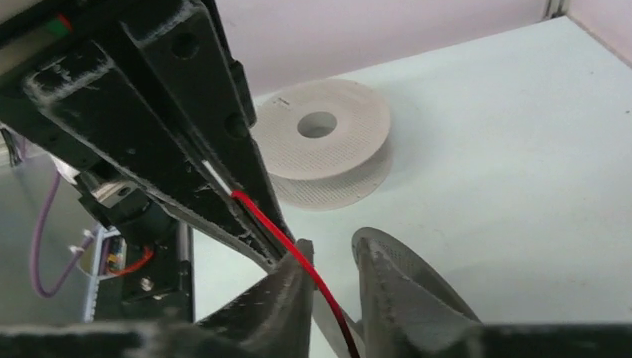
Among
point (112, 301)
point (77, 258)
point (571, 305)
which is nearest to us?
point (571, 305)

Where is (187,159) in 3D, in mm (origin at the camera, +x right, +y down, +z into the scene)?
(-42, -6, 143)

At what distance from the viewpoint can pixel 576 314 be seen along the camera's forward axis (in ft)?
1.387

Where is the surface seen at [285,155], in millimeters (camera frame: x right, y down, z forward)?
(-39, -30, 562)

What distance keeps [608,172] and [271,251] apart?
535 mm

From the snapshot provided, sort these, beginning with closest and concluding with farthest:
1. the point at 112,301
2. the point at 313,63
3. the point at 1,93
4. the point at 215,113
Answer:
1. the point at 1,93
2. the point at 215,113
3. the point at 112,301
4. the point at 313,63

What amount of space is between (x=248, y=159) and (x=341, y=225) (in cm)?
40.8

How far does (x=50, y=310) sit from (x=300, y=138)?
0.383 metres

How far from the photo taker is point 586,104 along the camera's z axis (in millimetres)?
618

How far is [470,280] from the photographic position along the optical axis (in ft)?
1.539

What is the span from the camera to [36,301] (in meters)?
0.559

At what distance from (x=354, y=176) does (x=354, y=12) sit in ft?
1.116

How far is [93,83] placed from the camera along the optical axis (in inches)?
4.55

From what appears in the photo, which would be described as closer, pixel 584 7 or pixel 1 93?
pixel 1 93

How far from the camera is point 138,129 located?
13.0 centimetres

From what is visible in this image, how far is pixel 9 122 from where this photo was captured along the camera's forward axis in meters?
0.123

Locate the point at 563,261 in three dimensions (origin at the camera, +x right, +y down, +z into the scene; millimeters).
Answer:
(277, 92, 463)

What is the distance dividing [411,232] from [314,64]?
0.421 m

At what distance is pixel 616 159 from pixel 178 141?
1.953 feet

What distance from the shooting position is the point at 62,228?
0.637 meters

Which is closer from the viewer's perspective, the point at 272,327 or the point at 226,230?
the point at 272,327

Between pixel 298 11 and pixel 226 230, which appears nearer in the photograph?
pixel 226 230

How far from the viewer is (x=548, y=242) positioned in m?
0.482
